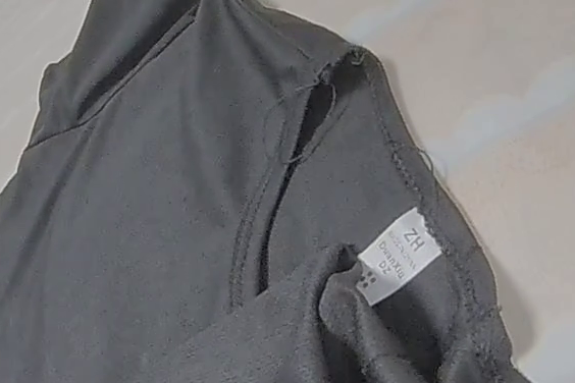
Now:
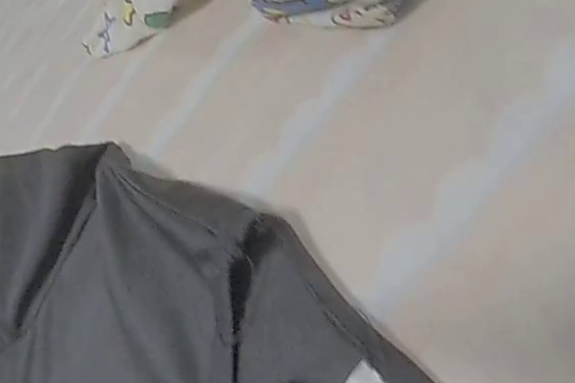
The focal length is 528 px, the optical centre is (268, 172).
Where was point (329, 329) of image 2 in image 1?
[390, 170]
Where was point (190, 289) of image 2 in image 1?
[263, 107]
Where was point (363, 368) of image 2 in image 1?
[412, 213]
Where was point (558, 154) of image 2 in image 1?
out of view
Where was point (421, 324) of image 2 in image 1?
[483, 187]
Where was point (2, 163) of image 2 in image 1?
out of view
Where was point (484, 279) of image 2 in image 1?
[559, 161]
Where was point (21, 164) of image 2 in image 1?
out of view
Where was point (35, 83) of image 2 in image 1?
out of view
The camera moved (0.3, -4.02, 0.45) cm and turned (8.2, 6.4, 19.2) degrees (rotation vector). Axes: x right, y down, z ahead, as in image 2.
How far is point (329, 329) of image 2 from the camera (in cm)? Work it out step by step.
Same point in image 1: (390, 170)
Lens distortion: small
Without the rotation = (390, 170) rotated by (-8.2, -6.4, -19.2) degrees = (336, 214)
Shift in y = 214 - 329 = -115 px
Pixels from centre = 214 - 172 = 42 px
Depth = (focal length × move down - pixels from centre × move ahead) / shift = (528 × (-4.02) - 42 × 0.45) / (-115) = (-2122.56 - 18.9) / (-115) = -2141.46 / (-115) = 18.6 cm
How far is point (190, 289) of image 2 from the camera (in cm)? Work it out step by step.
Same point in image 1: (263, 107)
Lens distortion: small
Without the rotation = (263, 107) rotated by (-8.2, -6.4, -19.2) degrees = (196, 196)
Shift in y = 196 - 289 = -93 px
Pixels from centre = 196 - 172 = 24 px
Depth = (focal length × move down - pixels from centre × move ahead) / shift = (528 × (-4.02) - 24 × 0.45) / (-93) = (-2122.56 - 10.8) / (-93) = -2133.36 / (-93) = 22.9 cm
